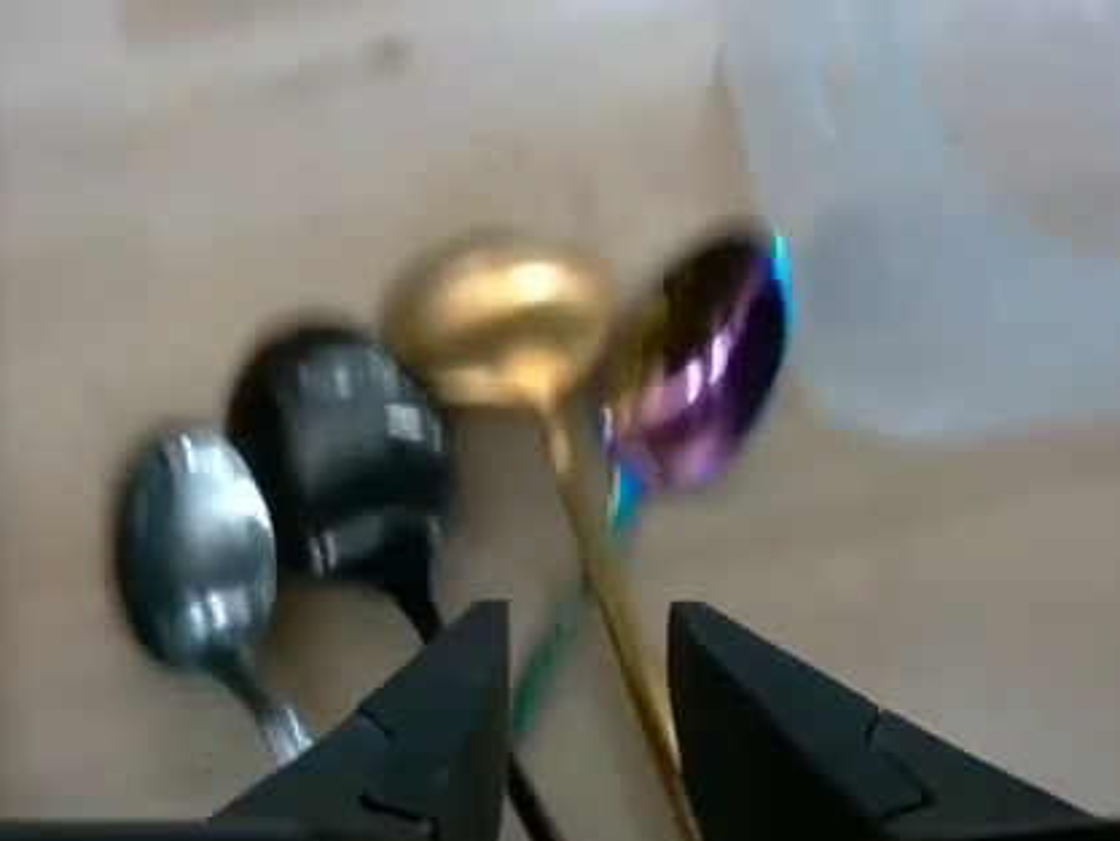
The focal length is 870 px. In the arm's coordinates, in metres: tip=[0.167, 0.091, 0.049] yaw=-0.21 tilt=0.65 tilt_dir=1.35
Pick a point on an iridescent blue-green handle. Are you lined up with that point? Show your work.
Iridescent blue-green handle: pixel (533, 683)
Going straight down, the gripper lands at: (568, 688)
Gap right in the picture ~ -0.007 m
Gap up in the picture ~ 0.001 m
Picture right, in the arm's axes = (cos(yaw), sin(yaw)) = (cos(-0.21), sin(-0.21)) = (0.978, -0.208)
Picture up, in the arm's axes = (-sin(yaw), cos(yaw)) = (0.208, 0.978)
Move = gap right * picture right + gap up * picture up = -0.007 * (0.978, -0.208) + 0.001 * (0.208, 0.978) = (-0.007, 0.002) m
New position = tip + move = (0.167, 0.091) + (-0.007, 0.002) = (0.160, 0.093) m
Distance to move = sqrt((-0.007)**2 + 0.002**2) = 0.007 m
Lined up (within 0.02 m)? 0.007 < 0.02, so yes
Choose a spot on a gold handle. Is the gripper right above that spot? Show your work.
Gold handle: pixel (586, 522)
Going straight down, the gripper lands at: (568, 688)
Gap right in the picture ~ 0.005 m
Gap up in the picture ~ 0.035 m
Picture right, in the arm's axes = (cos(yaw), sin(yaw)) = (cos(-0.21), sin(-0.21)) = (0.978, -0.208)
Picture up, in the arm's axes = (-sin(yaw), cos(yaw)) = (0.208, 0.978)
Move = gap right * picture right + gap up * picture up = 0.005 * (0.978, -0.208) + 0.035 * (0.208, 0.978) = (0.012, 0.033) m
New position = tip + move = (0.167, 0.091) + (0.012, 0.033) = (0.179, 0.124) m
Distance to move = sqrt(0.012**2 + 0.033**2) = 0.035 m
Lined up (within 0.02 m)? 0.035 >= 0.02, so no
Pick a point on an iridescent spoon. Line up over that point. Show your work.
Iridescent spoon: pixel (707, 337)
Going straight down, the gripper lands at: (568, 688)
Gap right in the picture ~ 0.029 m
Gap up in the picture ~ 0.069 m
Picture right, in the arm's axes = (cos(yaw), sin(yaw)) = (cos(-0.21), sin(-0.21)) = (0.978, -0.208)
Picture up, in the arm's axes = (-sin(yaw), cos(yaw)) = (0.208, 0.978)
Move = gap right * picture right + gap up * picture up = 0.029 * (0.978, -0.208) + 0.069 * (0.208, 0.978) = (0.043, 0.061) m
New position = tip + move = (0.167, 0.091) + (0.043, 0.061) = (0.210, 0.152) m
Distance to move = sqrt(0.043**2 + 0.061**2) = 0.075 m
Lined up already (within 0.02 m)? 0.075 >= 0.02, so no
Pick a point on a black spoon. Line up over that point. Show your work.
Black spoon: pixel (337, 428)
Going straight down, the gripper lands at: (568, 688)
Gap right in the picture ~ -0.047 m
Gap up in the picture ~ 0.050 m
Picture right, in the arm's axes = (cos(yaw), sin(yaw)) = (cos(-0.21), sin(-0.21)) = (0.978, -0.208)
Picture up, in the arm's axes = (-sin(yaw), cos(yaw)) = (0.208, 0.978)
Move = gap right * picture right + gap up * picture up = -0.047 * (0.978, -0.208) + 0.050 * (0.208, 0.978) = (-0.036, 0.059) m
New position = tip + move = (0.167, 0.091) + (-0.036, 0.059) = (0.131, 0.150) m
Distance to move = sqrt((-0.036)**2 + 0.059**2) = 0.069 m
Lined up already (within 0.02 m)? 0.069 >= 0.02, so no
